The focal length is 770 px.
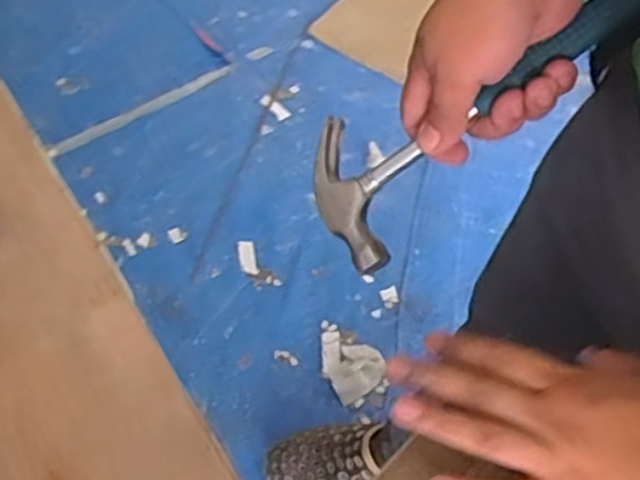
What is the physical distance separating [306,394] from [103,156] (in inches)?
22.37

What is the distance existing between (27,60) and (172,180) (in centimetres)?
41.2

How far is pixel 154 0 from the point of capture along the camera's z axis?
1598 millimetres

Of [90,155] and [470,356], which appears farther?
[90,155]

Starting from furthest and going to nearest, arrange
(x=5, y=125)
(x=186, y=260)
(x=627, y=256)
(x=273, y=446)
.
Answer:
(x=186, y=260) → (x=273, y=446) → (x=5, y=125) → (x=627, y=256)

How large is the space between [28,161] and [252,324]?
2.226ft

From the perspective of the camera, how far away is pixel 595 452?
394 mm

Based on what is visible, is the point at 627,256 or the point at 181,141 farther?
the point at 181,141

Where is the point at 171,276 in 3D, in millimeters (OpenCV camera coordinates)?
(-241, 60, 1230)

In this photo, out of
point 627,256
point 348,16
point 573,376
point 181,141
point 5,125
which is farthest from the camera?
point 348,16

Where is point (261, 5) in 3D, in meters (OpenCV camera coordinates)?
(-0.126, -0.503, 1.627)

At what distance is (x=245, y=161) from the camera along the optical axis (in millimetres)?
1388

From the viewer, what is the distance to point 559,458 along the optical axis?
1.317 ft

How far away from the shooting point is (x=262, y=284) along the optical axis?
1238 mm

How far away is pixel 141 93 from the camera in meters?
1.452

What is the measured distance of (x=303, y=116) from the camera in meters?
1.471

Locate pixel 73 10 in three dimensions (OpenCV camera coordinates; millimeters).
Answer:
(-512, -478, 1545)

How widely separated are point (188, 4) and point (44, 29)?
30.4cm

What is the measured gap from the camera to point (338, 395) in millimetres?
1141

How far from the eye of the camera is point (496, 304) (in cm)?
70.8

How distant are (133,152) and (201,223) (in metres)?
0.203

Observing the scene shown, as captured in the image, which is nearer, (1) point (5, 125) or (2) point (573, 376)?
(2) point (573, 376)

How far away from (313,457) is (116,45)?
3.044ft
